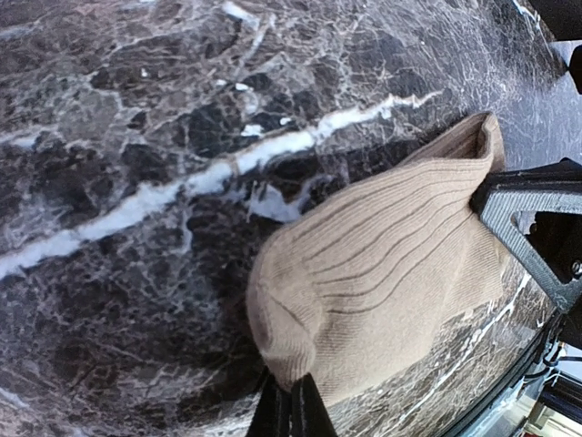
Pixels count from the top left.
Prompt: Find the depth of pixel x=168, y=97.
Response: 2.7 inches

Prompt: Need depth of pixel x=222, y=389 from the camera.
Response: 3.6 inches

Prompt: How far back from the lens is pixel x=396, y=25?
Response: 3.7 inches

Prompt: Find the real distance, not the image one, between pixel x=396, y=25 and pixel x=341, y=16.
Response: 1.0 inches

Prompt: Is the distance from the camera to pixel x=517, y=50 greater than the distance to pixel x=51, y=301?
Response: yes

